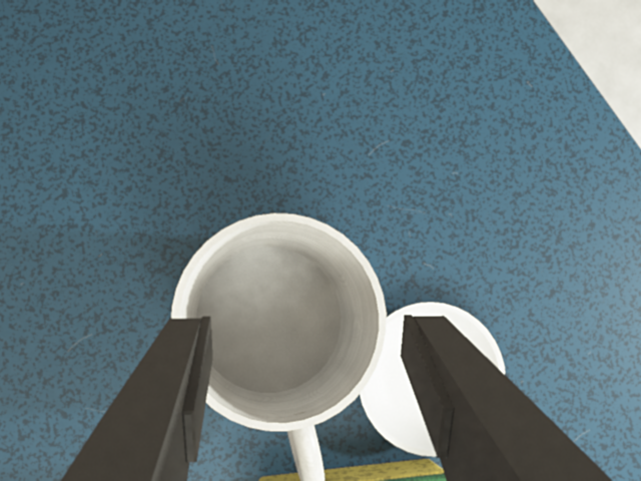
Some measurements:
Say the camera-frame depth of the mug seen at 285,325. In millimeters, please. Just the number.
341
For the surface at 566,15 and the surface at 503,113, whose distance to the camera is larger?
surface at 566,15
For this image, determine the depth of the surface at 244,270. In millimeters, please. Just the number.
342
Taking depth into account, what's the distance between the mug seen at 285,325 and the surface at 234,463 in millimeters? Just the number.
82
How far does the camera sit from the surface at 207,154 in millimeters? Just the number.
352
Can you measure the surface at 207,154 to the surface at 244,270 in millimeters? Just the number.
72
